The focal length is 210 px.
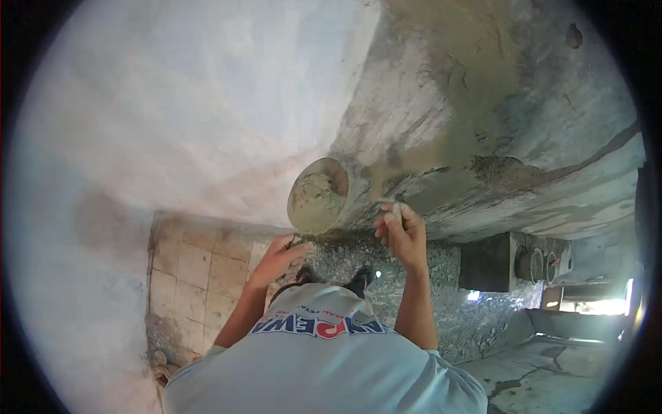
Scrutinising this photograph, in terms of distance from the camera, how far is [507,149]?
1.091 ft

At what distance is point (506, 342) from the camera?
146.6cm

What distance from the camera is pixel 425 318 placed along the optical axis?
1.227 ft

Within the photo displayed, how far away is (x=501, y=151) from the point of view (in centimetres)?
35.1

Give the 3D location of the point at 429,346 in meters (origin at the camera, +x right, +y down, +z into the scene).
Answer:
(0.220, 0.288, 0.361)

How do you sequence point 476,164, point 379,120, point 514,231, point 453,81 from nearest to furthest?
point 453,81 < point 379,120 < point 476,164 < point 514,231

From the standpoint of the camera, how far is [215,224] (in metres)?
1.432

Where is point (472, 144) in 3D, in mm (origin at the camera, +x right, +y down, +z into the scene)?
(308, -153, 360)

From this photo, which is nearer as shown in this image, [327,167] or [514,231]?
[327,167]

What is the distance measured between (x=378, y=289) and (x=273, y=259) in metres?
1.263

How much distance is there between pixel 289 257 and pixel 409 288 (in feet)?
0.845

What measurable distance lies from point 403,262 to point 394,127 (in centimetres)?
26.6

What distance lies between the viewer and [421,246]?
388 millimetres

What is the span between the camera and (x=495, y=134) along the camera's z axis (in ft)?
0.990

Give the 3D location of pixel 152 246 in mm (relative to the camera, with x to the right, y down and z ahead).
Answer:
(-1464, 258, 1294)

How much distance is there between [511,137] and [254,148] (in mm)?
586

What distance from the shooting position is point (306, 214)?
1.319 ft

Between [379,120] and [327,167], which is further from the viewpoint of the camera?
[327,167]

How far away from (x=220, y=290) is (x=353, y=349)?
150.1 centimetres

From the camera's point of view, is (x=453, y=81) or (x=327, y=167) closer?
(x=453, y=81)

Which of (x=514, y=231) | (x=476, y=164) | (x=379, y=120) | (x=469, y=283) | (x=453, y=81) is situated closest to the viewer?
(x=453, y=81)

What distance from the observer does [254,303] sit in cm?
40.1

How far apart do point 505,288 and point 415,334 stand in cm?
128.6
